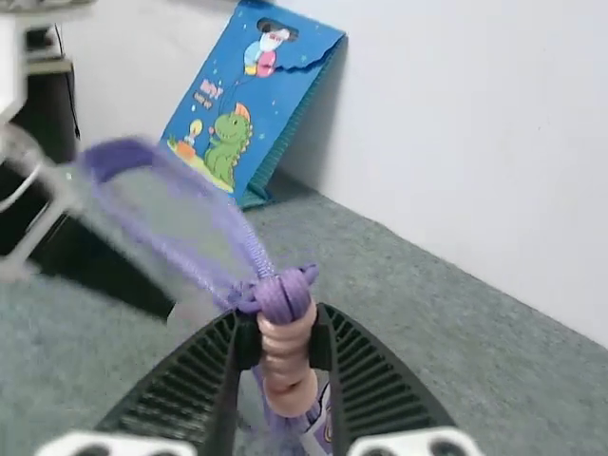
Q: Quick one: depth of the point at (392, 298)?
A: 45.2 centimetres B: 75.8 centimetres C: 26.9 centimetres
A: A
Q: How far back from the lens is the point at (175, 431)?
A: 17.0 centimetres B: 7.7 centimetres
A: B
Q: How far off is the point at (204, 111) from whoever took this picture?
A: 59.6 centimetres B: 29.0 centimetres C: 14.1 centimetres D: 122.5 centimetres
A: A
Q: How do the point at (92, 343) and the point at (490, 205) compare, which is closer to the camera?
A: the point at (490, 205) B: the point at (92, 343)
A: B
